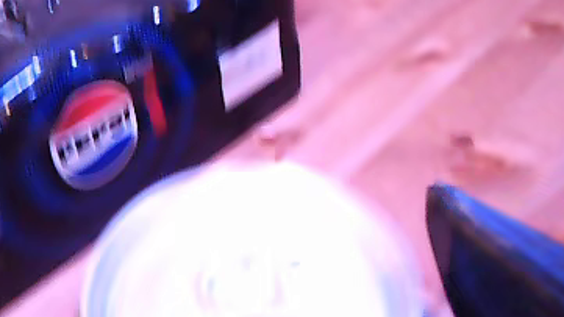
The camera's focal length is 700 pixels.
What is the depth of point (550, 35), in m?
0.589
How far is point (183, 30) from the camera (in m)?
0.435
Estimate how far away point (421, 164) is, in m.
0.467
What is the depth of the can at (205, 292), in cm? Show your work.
Physical size ≈ 5.3 cm
Opposite edges: (83, 292), (419, 292)
Size in pixels = 419 - 83 = 336 px
Distance from the camera = focal length * physical size / size in pixels = 700 * 5.3 / 336 = 11.0 cm
